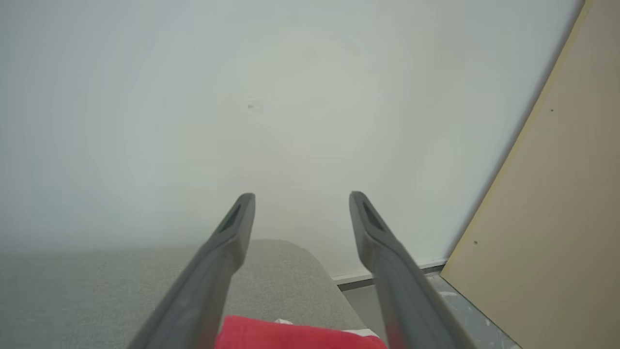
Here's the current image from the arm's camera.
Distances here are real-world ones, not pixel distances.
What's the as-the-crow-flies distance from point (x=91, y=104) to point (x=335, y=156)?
45.2 cm

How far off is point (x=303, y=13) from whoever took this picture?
40.7 cm

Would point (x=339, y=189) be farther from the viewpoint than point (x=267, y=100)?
yes

